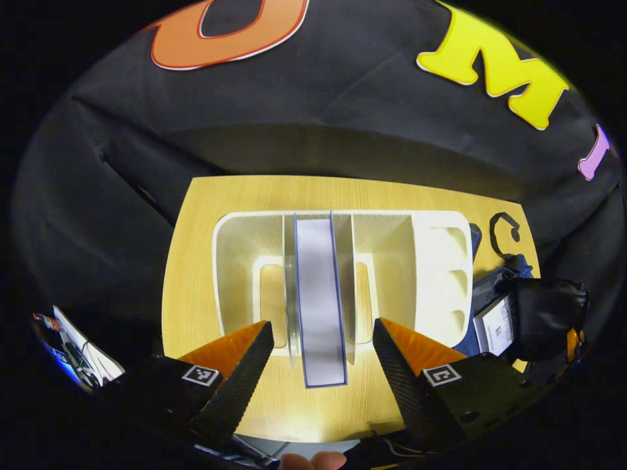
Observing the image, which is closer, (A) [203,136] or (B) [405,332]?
(B) [405,332]

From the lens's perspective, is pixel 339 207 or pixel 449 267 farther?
pixel 339 207

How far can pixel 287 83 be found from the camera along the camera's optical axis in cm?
24.5

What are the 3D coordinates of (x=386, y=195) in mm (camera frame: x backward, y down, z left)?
(-442, -103, -166)

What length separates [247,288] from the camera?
32.1cm

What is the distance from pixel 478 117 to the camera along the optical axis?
0.743 ft

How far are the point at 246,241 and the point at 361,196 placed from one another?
0.887 ft

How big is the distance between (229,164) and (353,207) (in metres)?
0.303

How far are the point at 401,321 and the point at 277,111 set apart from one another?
431mm

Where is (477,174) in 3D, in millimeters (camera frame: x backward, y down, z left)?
(-378, -177, -410)

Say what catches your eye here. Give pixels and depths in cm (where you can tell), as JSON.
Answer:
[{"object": "blue-edged book", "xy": [319, 300]}, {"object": "wooden table", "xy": [192, 261], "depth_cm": 35.7}, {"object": "white bookshelf", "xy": [440, 274], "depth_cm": 22.0}, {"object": "blue schoolbag", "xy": [486, 287], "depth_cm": 32.3}]

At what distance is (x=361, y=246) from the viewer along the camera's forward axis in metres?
0.339

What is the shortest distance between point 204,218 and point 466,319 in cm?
51.0

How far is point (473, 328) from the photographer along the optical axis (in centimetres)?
31.3

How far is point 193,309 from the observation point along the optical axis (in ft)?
1.049

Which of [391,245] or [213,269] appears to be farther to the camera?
[391,245]

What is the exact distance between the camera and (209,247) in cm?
37.4

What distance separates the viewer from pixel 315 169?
43.3 centimetres
